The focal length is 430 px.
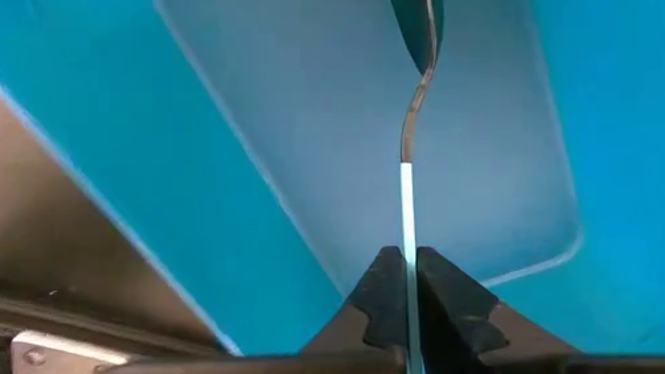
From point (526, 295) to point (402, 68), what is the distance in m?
0.108

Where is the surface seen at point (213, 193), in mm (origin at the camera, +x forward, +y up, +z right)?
(149, -2, -40)

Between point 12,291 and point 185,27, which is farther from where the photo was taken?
point 12,291

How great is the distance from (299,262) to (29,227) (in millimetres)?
124

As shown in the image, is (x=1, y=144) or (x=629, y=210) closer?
(x=629, y=210)

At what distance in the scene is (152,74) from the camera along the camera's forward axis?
13.7 cm

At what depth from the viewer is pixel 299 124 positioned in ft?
0.547

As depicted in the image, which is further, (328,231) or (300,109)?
(328,231)

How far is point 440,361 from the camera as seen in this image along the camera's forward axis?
73 mm

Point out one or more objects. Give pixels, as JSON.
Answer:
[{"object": "spoon", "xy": [409, 122]}]

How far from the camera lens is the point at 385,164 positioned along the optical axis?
17.3 centimetres

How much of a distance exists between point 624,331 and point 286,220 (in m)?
0.134

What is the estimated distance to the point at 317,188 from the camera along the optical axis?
0.590ft

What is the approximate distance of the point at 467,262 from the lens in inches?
7.62

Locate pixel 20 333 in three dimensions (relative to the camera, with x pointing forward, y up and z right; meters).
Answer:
(0.208, -0.069, -0.146)

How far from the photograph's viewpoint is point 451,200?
0.179 m

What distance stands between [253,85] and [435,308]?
0.114 m

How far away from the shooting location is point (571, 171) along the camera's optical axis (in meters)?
0.163
